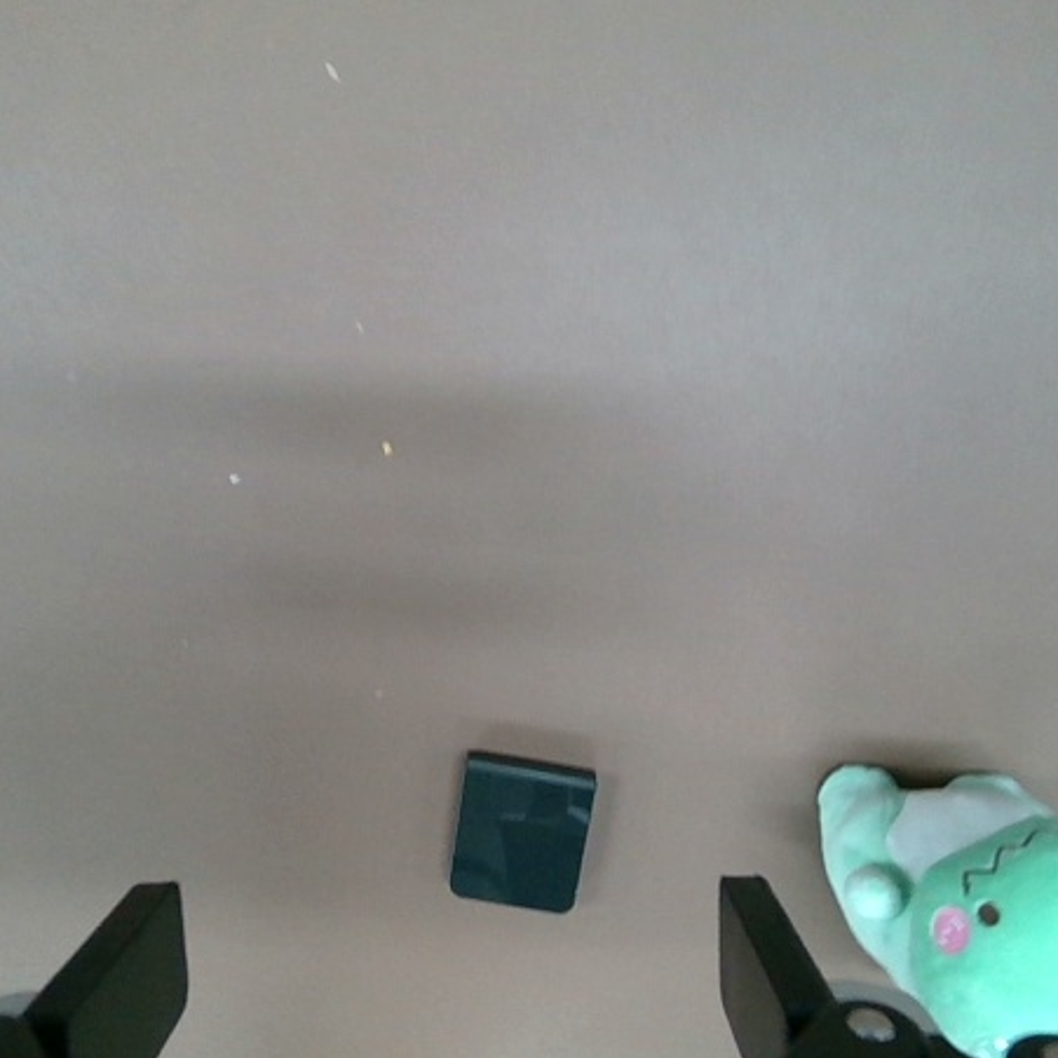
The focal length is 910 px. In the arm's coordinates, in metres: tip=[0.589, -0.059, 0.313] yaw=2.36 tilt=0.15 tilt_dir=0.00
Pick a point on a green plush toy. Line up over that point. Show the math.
Green plush toy: at (1019, 923)
Going straight down, the gripper lands at: (547, 548)
Gap right in the image ≈ 0.180 m
Gap up in the image ≈ -0.106 m
Image right, in the arm's axes = (cos(yaw), sin(yaw)) = (cos(2.36), sin(2.36)) = (-0.710, 0.704)
Image up, in the arm's axes = (-sin(yaw), cos(yaw)) = (-0.704, -0.710)
Move = gap right × image right + gap up × image up = 0.180 × (-0.710, 0.704) + (-0.106) × (-0.704, -0.710) = (-0.053, 0.202) m
Target = tip + move = (0.589, -0.059) + (-0.053, 0.202) = (0.536, 0.143) m
Length of the move = √((-0.053)² + 0.202²) = 0.209 m
Lined up to begin with (within 0.02 m)? 0.209 ≥ 0.02, so no
